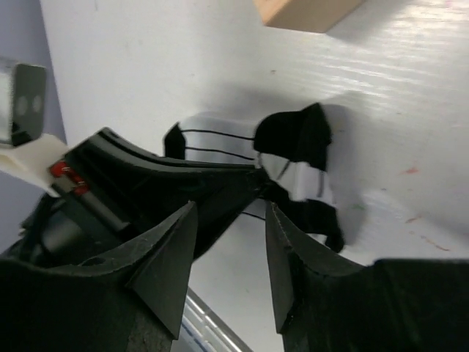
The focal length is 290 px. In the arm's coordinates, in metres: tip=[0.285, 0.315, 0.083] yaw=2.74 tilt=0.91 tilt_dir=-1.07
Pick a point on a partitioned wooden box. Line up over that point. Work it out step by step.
Partitioned wooden box: at (298, 15)
Spot straight below the gripper: (296, 180)
Gap right in the image ~ 0.013 m
Gap up in the image ~ 0.091 m
Image right, in the arm's axes = (cos(yaw), sin(yaw)) = (cos(2.74), sin(2.74)) = (-0.920, 0.391)
Image up, in the arm's axes = (-sin(yaw), cos(yaw)) = (-0.391, -0.920)
Move = gap right * image right + gap up * image up = 0.013 * (-0.920, 0.391) + 0.091 * (-0.391, -0.920) = (-0.048, -0.079) m
Goal = tip + move = (0.285, 0.315) + (-0.048, -0.079) = (0.237, 0.236) m
Length of the move = sqrt((-0.048)**2 + (-0.079)**2) = 0.092 m
Lined up to begin with (within 0.02 m)? 0.092 >= 0.02, so no
